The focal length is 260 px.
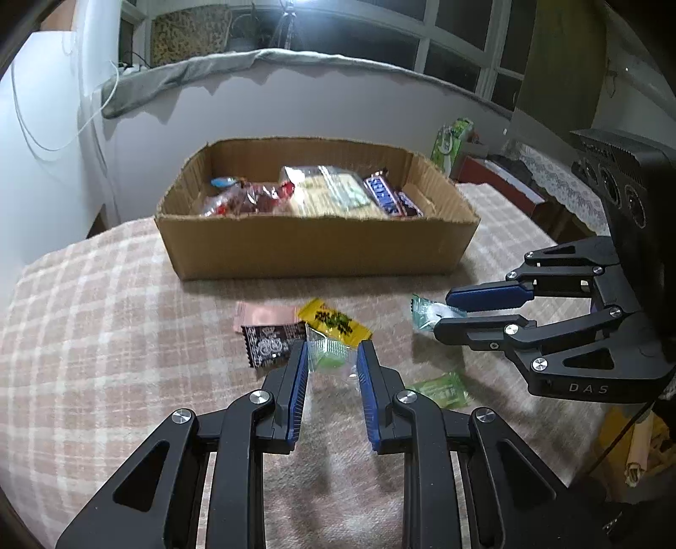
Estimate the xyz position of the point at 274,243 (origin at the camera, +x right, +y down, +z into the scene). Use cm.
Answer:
(-4.0, -2.5, 17.2)

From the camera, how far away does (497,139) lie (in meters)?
0.912

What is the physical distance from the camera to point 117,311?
6.21 inches

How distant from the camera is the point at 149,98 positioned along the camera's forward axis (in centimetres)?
37.9

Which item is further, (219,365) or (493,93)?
(493,93)

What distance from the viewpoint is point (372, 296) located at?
20.4 centimetres

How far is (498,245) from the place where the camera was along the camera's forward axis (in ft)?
0.932

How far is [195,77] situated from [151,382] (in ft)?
2.100

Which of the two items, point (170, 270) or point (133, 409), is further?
point (170, 270)

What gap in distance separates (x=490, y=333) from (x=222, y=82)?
695 millimetres

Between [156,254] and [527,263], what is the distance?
0.309 metres

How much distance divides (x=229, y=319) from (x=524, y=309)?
271 mm

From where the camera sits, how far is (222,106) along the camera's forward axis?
491 millimetres

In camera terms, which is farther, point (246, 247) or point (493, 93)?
point (493, 93)

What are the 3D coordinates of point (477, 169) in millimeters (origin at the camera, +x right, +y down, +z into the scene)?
(503, -388, 743)

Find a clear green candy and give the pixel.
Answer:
(329, 358)

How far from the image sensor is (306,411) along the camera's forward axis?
136 mm

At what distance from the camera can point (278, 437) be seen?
0.217ft
